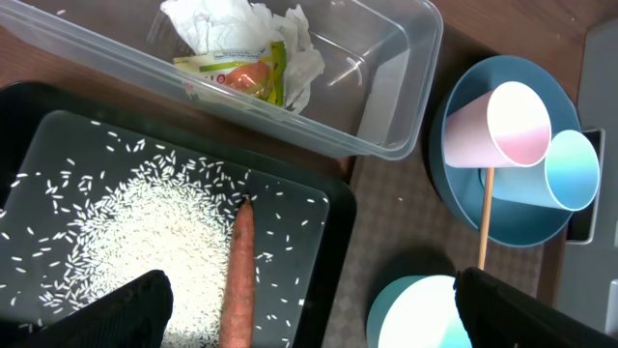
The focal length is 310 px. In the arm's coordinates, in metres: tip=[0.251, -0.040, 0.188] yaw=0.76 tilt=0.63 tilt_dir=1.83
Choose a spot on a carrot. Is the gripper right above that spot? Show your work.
Carrot: pixel (237, 318)
Going straight down, the gripper lands at: (239, 231)
Gap right in the picture ≈ -0.002 m
Gap up in the picture ≈ -0.069 m
Picture right, in the arm's axes = (cos(yaw), sin(yaw)) = (cos(0.76), sin(0.76)) = (0.725, 0.689)
Picture up, in the arm's axes = (-sin(yaw), cos(yaw)) = (-0.689, 0.725)
Move = gap right × picture right + gap up × picture up = -0.002 × (0.725, 0.689) + (-0.069) × (-0.689, 0.725) = (0.046, -0.051) m
Goal = tip + move = (0.251, -0.040) + (0.046, -0.051) = (0.297, -0.091) m
Distance to move = √(0.046² + (-0.051)²) = 0.069 m
Lined up (within 0.02 m)? 0.069 ≥ 0.02, so no
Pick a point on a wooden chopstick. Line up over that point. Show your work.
Wooden chopstick: pixel (486, 216)
Going straight down, the gripper lands at: (239, 231)
Gap right in the picture ≈ 0.219 m
Gap up in the picture ≈ 0.013 m
Picture right, in the arm's axes = (cos(yaw), sin(yaw)) = (cos(0.76), sin(0.76)) = (0.725, 0.689)
Picture up, in the arm's axes = (-sin(yaw), cos(yaw)) = (-0.689, 0.725)
Move = gap right × picture right + gap up × picture up = 0.219 × (0.725, 0.689) + 0.013 × (-0.689, 0.725) = (0.150, 0.160) m
Goal = tip + move = (0.251, -0.040) + (0.150, 0.160) = (0.401, 0.120) m
Distance to move = √(0.150² + 0.160²) = 0.219 m
Lined up before the move (within 0.02 m)? 0.219 ≥ 0.02, so no
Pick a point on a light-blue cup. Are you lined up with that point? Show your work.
Light-blue cup: pixel (526, 187)
Going straight down, the gripper lands at: (239, 231)
Gap right in the picture ≈ 0.272 m
Gap up in the picture ≈ 0.041 m
Picture right, in the arm's axes = (cos(yaw), sin(yaw)) = (cos(0.76), sin(0.76)) = (0.725, 0.689)
Picture up, in the arm's axes = (-sin(yaw), cos(yaw)) = (-0.689, 0.725)
Move = gap right × picture right + gap up × picture up = 0.272 × (0.725, 0.689) + 0.041 × (-0.689, 0.725) = (0.169, 0.217) m
Goal = tip + move = (0.251, -0.040) + (0.169, 0.217) = (0.420, 0.177) m
Distance to move = √(0.169² + 0.217²) = 0.275 m
Lined up (within 0.02 m)? 0.275 ≥ 0.02, so no
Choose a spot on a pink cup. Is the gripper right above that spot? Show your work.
Pink cup: pixel (514, 117)
Going straight down, the gripper lands at: (239, 231)
Gap right in the picture ≈ 0.246 m
Gap up in the picture ≈ 0.107 m
Picture right, in the arm's axes = (cos(yaw), sin(yaw)) = (cos(0.76), sin(0.76)) = (0.725, 0.689)
Picture up, in the arm's axes = (-sin(yaw), cos(yaw)) = (-0.689, 0.725)
Move = gap right × picture right + gap up × picture up = 0.246 × (0.725, 0.689) + 0.107 × (-0.689, 0.725) = (0.105, 0.247) m
Goal = tip + move = (0.251, -0.040) + (0.105, 0.247) = (0.356, 0.207) m
Distance to move = √(0.105² + 0.247²) = 0.268 m
Lined up (within 0.02 m)? 0.268 ≥ 0.02, so no
